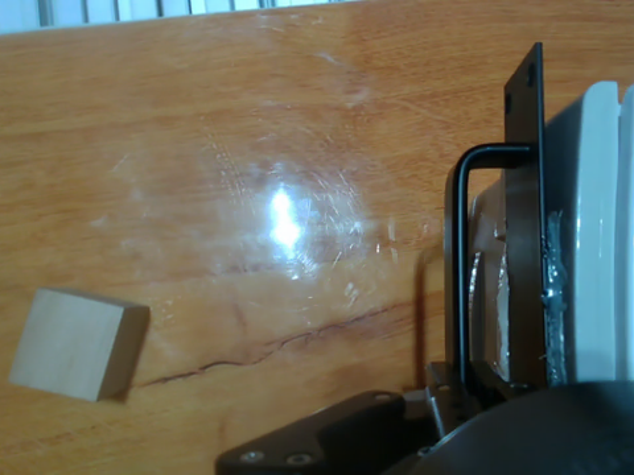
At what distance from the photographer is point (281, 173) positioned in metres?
0.38

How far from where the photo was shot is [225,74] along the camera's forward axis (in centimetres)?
38.3

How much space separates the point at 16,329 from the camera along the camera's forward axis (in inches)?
14.37

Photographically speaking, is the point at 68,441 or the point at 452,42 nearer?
the point at 68,441

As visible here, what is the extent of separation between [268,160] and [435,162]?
0.11m

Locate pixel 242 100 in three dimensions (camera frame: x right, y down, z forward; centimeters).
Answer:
(-4.7, -8.6, 38.2)

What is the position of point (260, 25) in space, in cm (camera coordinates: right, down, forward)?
(-3.6, -13.6, 38.7)

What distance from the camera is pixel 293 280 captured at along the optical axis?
0.37 meters

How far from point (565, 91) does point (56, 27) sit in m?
0.33

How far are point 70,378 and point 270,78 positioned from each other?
0.21 m

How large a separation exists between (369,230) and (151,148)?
0.472ft

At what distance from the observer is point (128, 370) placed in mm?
356

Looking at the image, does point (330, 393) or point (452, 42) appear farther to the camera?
point (452, 42)

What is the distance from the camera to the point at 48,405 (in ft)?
1.18

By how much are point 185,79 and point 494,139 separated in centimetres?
20.0

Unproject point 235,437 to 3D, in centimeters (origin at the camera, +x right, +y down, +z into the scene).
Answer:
(-4.8, 11.9, 35.9)

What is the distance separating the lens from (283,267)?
37.1cm

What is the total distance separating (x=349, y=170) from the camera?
0.38m

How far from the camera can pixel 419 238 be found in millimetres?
374

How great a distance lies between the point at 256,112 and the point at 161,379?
0.567ft
